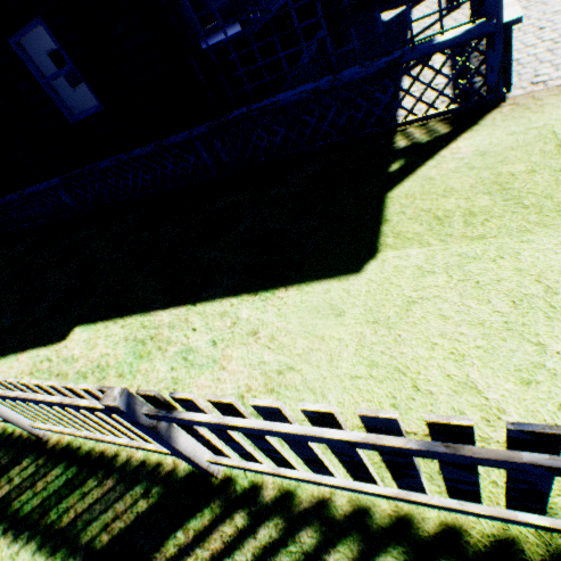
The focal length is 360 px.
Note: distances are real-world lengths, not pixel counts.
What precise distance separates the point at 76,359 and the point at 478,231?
530 cm

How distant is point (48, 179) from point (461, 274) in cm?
961

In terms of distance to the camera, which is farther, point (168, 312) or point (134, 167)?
point (134, 167)

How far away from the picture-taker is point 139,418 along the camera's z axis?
2.33 m

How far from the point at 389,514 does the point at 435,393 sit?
932 mm

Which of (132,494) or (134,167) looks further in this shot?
(134,167)

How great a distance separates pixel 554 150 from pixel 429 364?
3094 millimetres

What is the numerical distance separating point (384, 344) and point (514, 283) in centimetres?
123

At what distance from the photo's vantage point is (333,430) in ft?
5.80

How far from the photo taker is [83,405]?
262 centimetres

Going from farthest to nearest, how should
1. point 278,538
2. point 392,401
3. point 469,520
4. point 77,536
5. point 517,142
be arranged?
point 517,142 → point 77,536 → point 392,401 → point 278,538 → point 469,520

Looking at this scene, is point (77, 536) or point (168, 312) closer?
point (77, 536)

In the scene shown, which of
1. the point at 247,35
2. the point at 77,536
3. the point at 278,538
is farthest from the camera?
the point at 247,35

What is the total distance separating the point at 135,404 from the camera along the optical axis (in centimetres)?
231

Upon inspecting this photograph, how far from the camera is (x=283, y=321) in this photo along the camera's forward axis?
3981 mm

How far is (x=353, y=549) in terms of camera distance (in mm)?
2321

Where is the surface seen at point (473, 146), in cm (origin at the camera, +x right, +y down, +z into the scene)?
(253, -175, 488)

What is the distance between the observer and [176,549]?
2.73m

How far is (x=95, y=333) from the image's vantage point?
5.29m

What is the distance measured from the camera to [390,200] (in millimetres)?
4753

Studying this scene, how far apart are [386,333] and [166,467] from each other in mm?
2349

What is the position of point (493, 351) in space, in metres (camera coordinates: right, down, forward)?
(1.66, 0.56, 2.88)

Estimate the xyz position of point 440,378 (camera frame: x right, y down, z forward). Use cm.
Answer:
(126, 78, 289)
